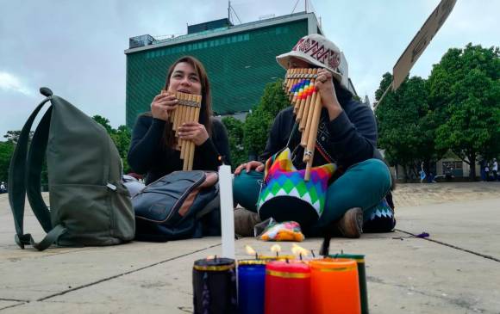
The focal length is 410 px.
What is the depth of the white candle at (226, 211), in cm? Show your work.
Edges: (225, 164), (228, 258)
Physical size ≈ 16.5 cm
Size in the image = √((228 − 225)² + (258 − 164)²) = 94 px
Depth = focal length × physical size / size in the image = 410 × 16.5 / 94 = 72.0 cm
